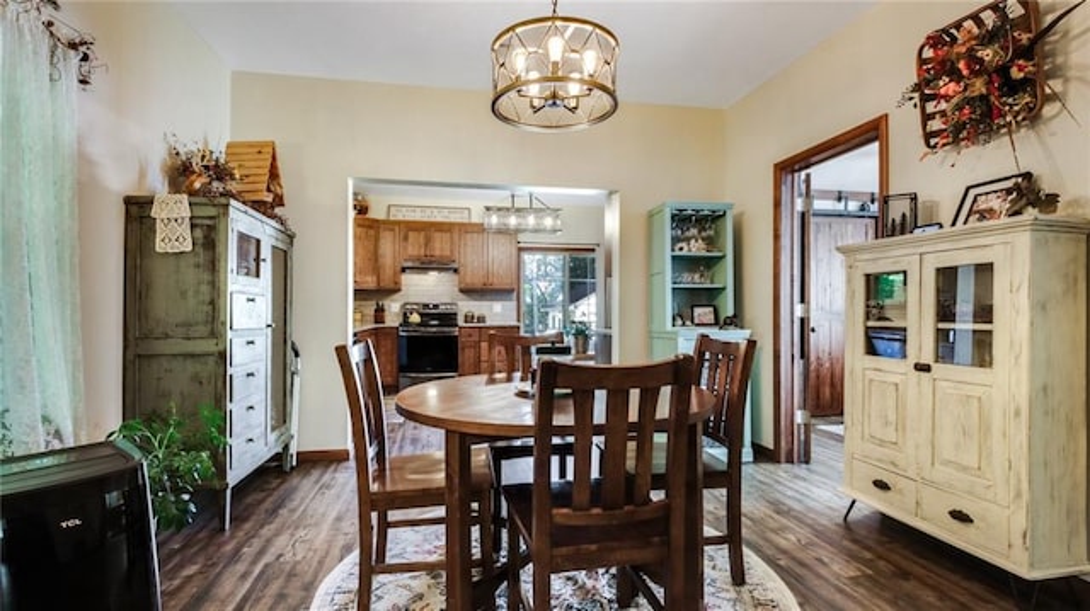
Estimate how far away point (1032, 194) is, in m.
2.033
